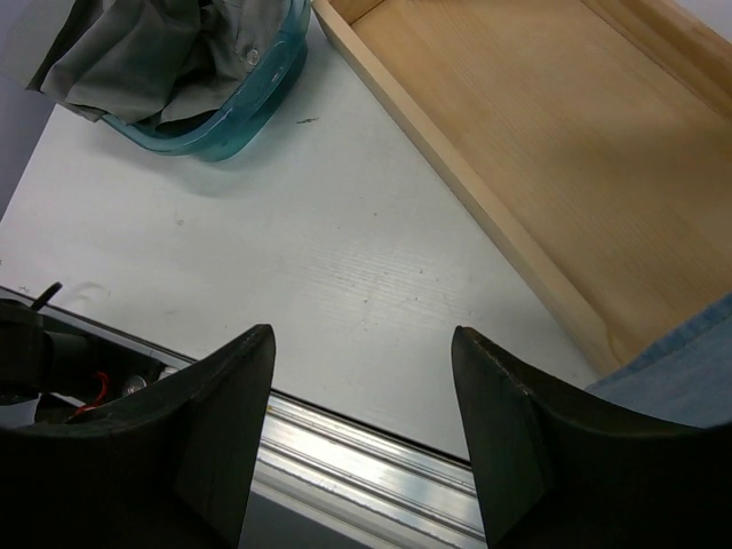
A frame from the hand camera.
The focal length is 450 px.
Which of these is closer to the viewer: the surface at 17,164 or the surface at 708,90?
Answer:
the surface at 708,90
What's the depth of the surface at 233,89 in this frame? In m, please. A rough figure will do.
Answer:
0.52 m
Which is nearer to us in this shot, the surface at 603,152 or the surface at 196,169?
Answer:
the surface at 603,152
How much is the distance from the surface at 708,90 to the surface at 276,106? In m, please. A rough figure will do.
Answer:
0.42 m
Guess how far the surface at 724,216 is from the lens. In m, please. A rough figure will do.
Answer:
0.37 m
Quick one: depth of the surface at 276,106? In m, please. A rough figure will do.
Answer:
0.51 m
